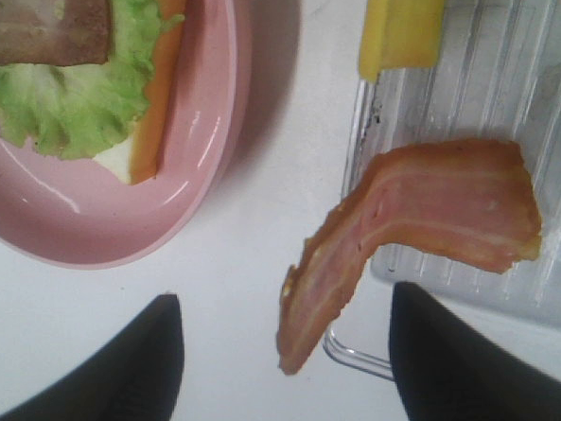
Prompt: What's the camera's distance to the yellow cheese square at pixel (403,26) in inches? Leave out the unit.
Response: 5.5

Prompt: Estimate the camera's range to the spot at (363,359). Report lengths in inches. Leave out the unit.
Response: 8.9

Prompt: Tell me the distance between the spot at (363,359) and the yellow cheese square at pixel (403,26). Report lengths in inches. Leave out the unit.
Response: 6.0

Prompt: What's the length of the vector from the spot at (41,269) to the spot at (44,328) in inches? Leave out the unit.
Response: 1.7

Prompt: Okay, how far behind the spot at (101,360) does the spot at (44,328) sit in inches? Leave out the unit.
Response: 8.6

